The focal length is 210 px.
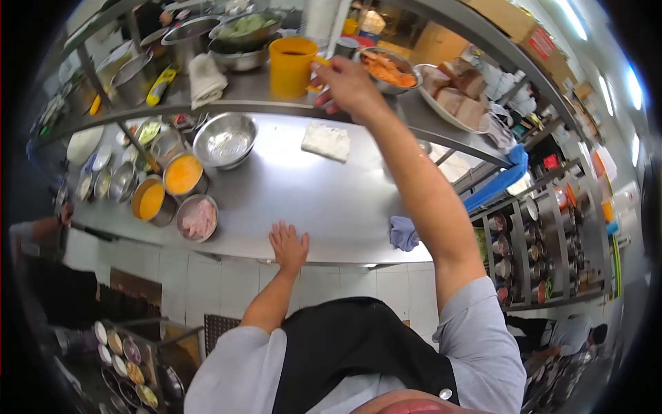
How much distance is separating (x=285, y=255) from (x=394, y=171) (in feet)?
1.603

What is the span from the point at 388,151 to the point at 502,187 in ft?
1.838

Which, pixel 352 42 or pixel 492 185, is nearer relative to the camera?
pixel 352 42

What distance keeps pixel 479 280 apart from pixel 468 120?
0.352 m

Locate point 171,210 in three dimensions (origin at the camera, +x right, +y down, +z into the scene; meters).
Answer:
(-0.654, 0.007, 0.668)

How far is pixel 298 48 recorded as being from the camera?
27.7 centimetres

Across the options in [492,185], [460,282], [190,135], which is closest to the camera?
[460,282]

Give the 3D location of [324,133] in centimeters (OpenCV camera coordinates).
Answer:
(-4.3, -34.0, 92.5)

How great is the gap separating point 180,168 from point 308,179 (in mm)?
530

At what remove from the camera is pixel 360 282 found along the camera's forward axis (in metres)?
1.702

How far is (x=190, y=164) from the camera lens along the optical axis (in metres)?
0.636

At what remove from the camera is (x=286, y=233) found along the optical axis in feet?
2.362

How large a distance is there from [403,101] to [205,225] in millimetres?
727

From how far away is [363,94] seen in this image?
26.7cm

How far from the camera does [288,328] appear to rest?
33.5 centimetres

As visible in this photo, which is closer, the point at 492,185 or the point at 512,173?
the point at 512,173

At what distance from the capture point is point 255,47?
308 mm

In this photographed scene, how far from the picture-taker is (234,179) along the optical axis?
30.93 inches

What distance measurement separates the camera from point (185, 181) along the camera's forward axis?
613mm

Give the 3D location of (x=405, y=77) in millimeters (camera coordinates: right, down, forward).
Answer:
(165, -303, 404)

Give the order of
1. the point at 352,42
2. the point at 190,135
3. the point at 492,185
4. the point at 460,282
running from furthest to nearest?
the point at 190,135 → the point at 492,185 → the point at 352,42 → the point at 460,282

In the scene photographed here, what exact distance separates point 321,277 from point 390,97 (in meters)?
1.374
